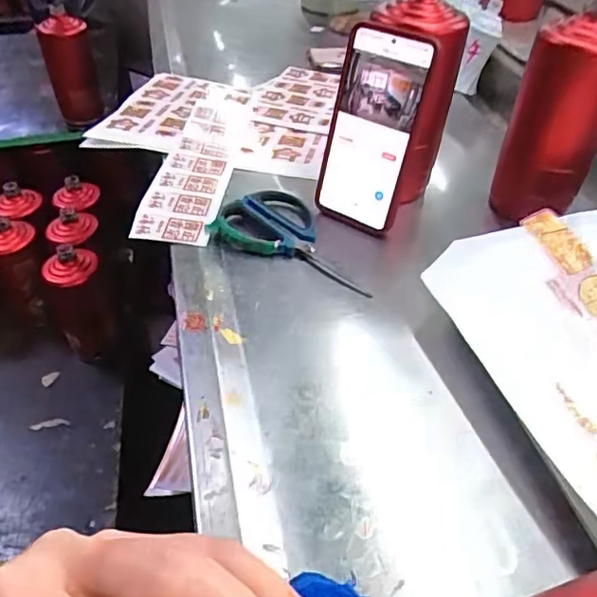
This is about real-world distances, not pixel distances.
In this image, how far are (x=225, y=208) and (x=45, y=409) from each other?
0.497 metres

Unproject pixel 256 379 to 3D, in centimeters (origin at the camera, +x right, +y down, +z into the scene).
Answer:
(-3.0, 5.7, 39.9)

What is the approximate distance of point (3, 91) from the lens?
1.188 metres

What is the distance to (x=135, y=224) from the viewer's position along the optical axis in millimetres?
510

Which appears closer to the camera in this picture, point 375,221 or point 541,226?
point 541,226

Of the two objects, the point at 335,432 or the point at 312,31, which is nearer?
the point at 335,432

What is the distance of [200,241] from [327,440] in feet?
0.758

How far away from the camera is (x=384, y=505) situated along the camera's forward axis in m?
0.328

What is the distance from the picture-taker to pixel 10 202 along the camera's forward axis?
3.094 feet

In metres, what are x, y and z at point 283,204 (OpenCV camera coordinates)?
(-0.014, -0.092, 0.555)

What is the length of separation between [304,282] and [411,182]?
153 millimetres

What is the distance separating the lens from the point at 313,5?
1.071m

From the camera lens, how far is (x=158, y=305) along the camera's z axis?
3.678 feet

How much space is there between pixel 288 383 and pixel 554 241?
0.254 m

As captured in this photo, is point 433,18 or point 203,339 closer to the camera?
point 203,339

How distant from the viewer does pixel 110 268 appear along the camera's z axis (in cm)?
110.6

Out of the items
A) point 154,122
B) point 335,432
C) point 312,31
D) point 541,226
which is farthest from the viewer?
point 312,31

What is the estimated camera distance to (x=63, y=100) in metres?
1.074

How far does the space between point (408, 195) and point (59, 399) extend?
607mm

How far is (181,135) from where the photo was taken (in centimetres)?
64.9

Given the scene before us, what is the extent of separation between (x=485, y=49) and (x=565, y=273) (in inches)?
19.43

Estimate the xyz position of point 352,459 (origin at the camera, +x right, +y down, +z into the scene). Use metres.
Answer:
(0.033, 0.099, 0.352)

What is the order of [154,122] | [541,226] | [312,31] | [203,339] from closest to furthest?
[203,339] < [541,226] < [154,122] < [312,31]
